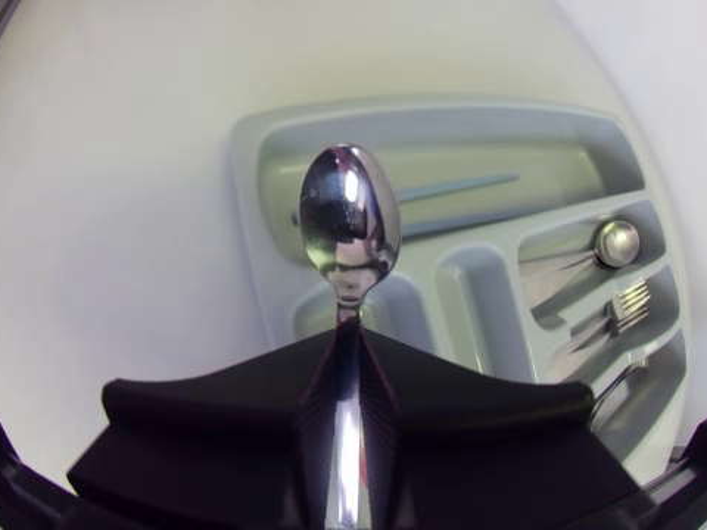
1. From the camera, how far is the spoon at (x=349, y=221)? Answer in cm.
9.0
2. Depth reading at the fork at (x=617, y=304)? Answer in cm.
23.2
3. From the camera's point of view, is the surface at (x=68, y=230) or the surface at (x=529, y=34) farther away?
surface at (x=529, y=34)
